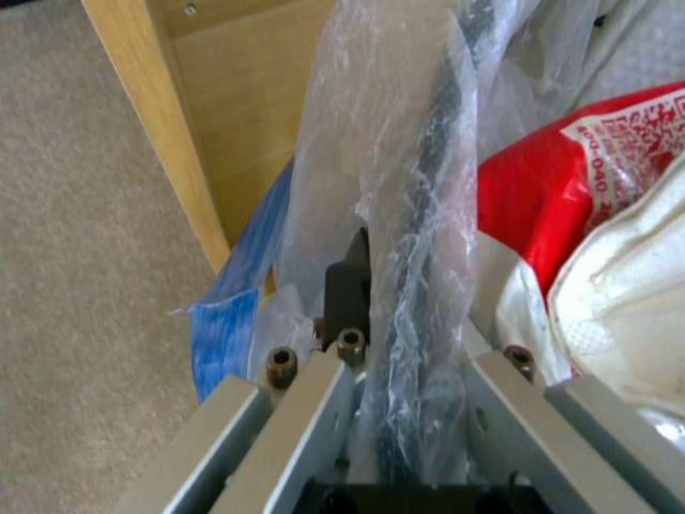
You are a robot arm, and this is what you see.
What's the z-distance of point 472,372 from the camera in centimetres?

9.0 centimetres.

the depth at point 113,461 in centimetres?

38.2 centimetres.

Figure out whether point 40,149 or point 230,445 is nearer the camera.

Point 230,445.

